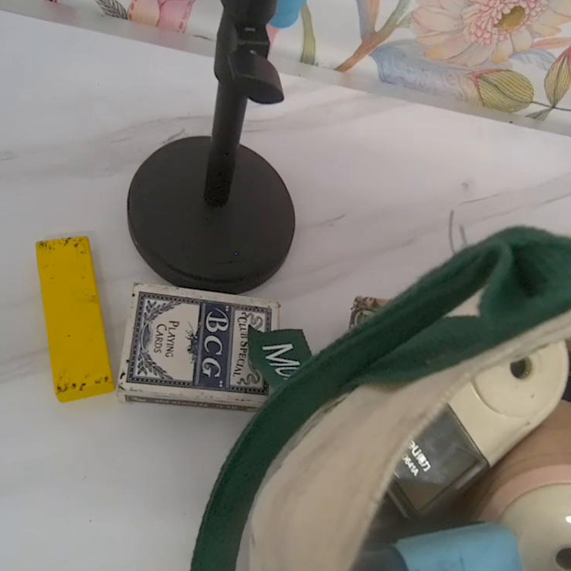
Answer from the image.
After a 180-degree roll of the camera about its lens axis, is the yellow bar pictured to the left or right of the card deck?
right
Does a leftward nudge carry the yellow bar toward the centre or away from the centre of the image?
away from the centre
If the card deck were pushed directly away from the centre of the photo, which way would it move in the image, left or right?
left
